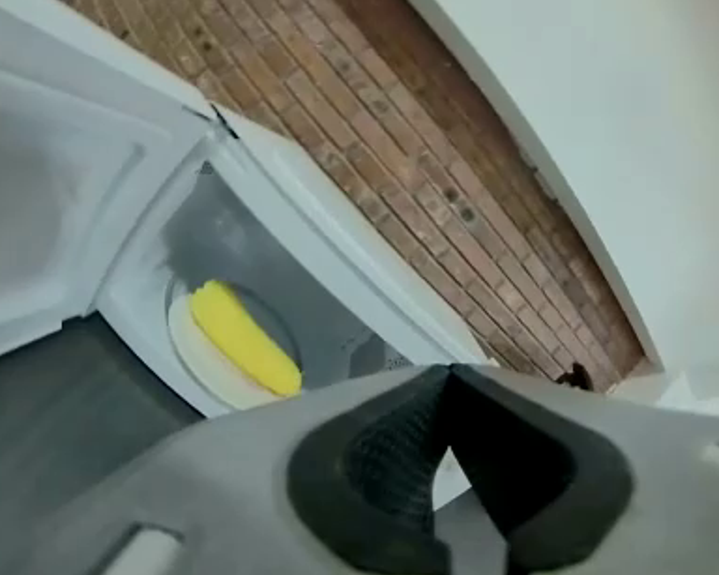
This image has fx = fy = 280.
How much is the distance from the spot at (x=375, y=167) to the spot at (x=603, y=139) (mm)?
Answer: 599 mm.
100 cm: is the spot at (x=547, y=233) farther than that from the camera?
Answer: No.
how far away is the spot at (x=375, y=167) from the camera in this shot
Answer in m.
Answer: 0.648 m.
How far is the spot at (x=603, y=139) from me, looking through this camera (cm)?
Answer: 45.9 cm.
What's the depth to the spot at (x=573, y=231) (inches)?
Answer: 26.3 in.
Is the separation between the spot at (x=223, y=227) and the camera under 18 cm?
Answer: No.
